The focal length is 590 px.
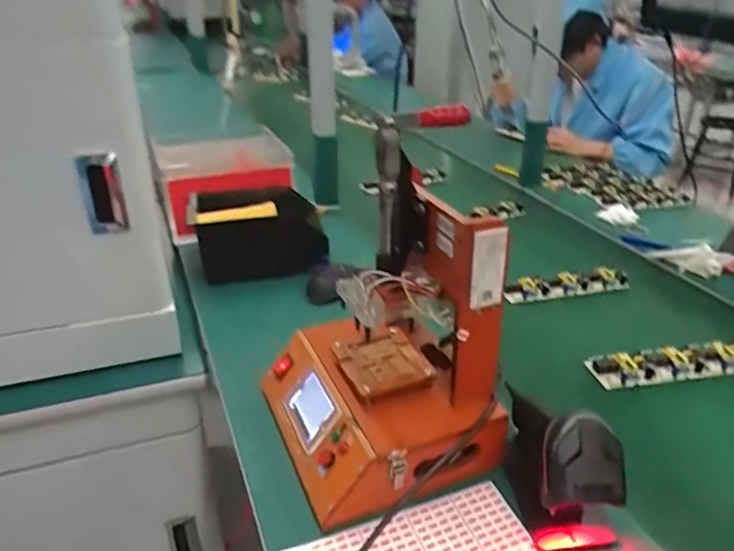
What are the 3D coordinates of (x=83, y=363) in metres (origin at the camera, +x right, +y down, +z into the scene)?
(-0.415, 0.130, 0.895)

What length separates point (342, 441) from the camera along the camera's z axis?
0.598 metres

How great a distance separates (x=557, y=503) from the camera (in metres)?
0.515

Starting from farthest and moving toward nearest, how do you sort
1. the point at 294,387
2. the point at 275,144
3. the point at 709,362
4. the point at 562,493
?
1. the point at 275,144
2. the point at 709,362
3. the point at 294,387
4. the point at 562,493

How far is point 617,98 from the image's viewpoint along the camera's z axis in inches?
75.23

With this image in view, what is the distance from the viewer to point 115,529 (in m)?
0.988

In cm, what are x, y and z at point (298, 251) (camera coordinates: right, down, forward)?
(-14.5, -5.1, 129.1)

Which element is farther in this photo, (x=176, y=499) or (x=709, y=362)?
(x=176, y=499)

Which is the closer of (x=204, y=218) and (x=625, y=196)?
(x=204, y=218)

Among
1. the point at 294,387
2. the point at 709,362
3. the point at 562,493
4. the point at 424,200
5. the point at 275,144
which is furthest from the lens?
the point at 275,144

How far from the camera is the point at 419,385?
0.638m

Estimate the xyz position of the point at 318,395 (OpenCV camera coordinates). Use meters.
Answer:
(-0.054, 0.134, 0.659)

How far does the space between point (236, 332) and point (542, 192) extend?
3.033 ft

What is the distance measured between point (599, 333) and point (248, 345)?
60.7 centimetres

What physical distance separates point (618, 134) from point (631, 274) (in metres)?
0.772

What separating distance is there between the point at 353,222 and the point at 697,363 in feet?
2.460

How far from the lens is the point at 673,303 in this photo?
1.190m

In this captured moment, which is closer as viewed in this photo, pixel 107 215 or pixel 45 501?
pixel 107 215

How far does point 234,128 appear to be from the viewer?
2.159 meters

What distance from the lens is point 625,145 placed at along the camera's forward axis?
182.3cm

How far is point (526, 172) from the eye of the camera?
1494mm

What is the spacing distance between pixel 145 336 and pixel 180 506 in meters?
0.320

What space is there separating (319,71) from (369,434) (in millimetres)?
933
